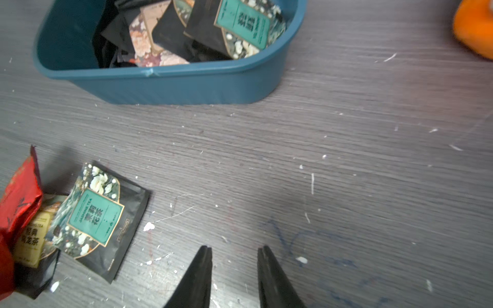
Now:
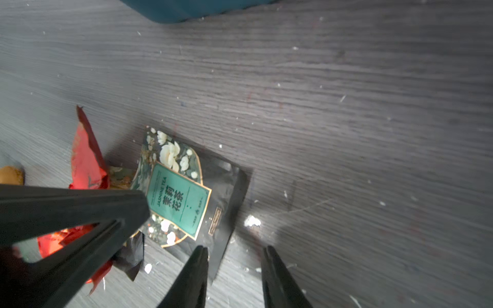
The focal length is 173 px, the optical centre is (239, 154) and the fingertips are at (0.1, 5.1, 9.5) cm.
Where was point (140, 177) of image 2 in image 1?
[70, 201]
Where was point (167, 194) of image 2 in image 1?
[89, 212]
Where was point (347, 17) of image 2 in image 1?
[205, 116]
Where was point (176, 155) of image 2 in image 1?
[103, 182]
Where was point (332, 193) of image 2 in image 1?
[194, 202]
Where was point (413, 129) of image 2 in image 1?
[228, 167]
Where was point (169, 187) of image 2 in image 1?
[92, 206]
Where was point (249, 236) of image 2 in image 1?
[145, 237]
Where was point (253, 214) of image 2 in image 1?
[150, 221]
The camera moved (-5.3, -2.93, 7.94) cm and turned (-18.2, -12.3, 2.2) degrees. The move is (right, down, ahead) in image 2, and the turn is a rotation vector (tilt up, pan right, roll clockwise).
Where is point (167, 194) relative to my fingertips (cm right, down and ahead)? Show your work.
Same point in image 1: (89, 212)
Lens distortion: small
Without the rotation = (89, 212) rotated by (18.2, 12.3, -2.2) degrees = (151, 155)
Disparity in y = 155 - 194 = -39 px
Pixels from centre = 155 - 154 = 1 px
Depth = (focal length · move down - pixels from centre · move ahead) / disparity = (173 · (-2.93) - 1 · 7.94) / (-39) = (-506.89 - 7.94) / (-39) = -514.83 / (-39) = 13.2 cm
Right of the camera ≈ -5.5 cm
Down from the camera ≈ 2.8 cm
Offset = (right, down, depth) - fingertips = (-5.5, 2.8, 13.2) - (0.1, 5.1, 9.5) = (-5.6, -2.3, 3.7) cm
Between the fingers? no
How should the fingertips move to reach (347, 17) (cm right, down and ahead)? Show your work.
Same point in image 1: (205, 116)
Lens distortion: small
Without the rotation = (205, 116) rotated by (18.2, 12.3, -2.2) degrees = (238, 54)
Disparity in x = 238 - 347 = -109 px
Pixels from centre = 238 - 239 = -1 px
Depth = (focal length · move right - pixels from centre · move ahead) / disparity = (173 · (-5.3) - (-1) · 7.94) / (-109) = (-916.9 - (-7.94)) / (-109) = -908.96 / (-109) = 8.3 cm
Right of the camera ≈ 5.3 cm
Down from the camera ≈ -6.2 cm
Offset = (right, down, depth) - fingertips = (5.3, -6.2, 8.3) - (0.1, 5.1, 9.5) = (5.2, -11.3, -1.2) cm
Between the fingers? no
